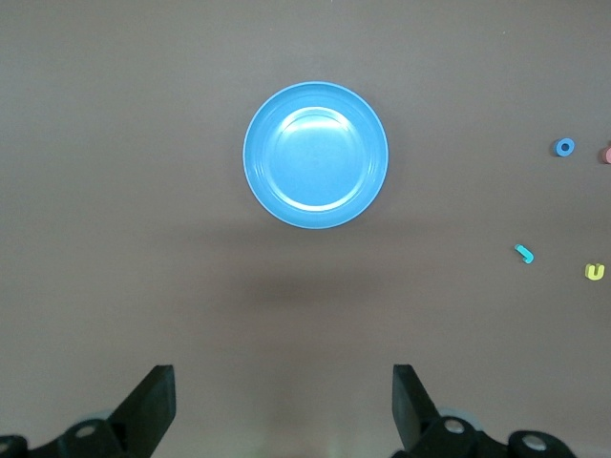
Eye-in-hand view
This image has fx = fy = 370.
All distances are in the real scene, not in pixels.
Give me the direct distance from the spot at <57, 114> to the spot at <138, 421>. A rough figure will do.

54 centimetres or so.

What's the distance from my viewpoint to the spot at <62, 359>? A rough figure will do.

About 60 centimetres.

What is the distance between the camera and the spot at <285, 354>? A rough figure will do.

Depth: 60 centimetres.

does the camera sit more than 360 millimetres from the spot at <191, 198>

Yep

